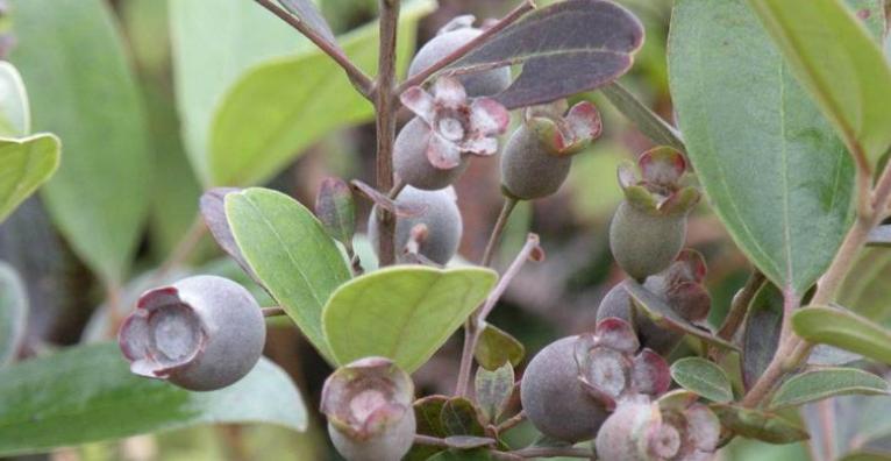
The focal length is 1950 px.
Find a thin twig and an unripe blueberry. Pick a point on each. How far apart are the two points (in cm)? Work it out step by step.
Thin twig: at (486, 310), depth ≈ 21.1 cm
Unripe blueberry: at (194, 333), depth ≈ 19.1 cm
Difference across the image ≈ 2.9 cm
Depth difference = 21.1 - 19.1 = 2.0 cm
Straight-line distance = sqrt(difference across the image^2 + depth difference^2) = sqrt(2.9^2 + 2.0^2) = 3.5 cm
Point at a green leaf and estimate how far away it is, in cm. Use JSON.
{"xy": [289, 256], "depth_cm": 19.7}
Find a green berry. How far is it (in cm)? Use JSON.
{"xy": [560, 395], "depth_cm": 19.5}
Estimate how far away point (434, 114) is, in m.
0.192
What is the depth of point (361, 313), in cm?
18.4
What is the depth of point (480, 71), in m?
0.199
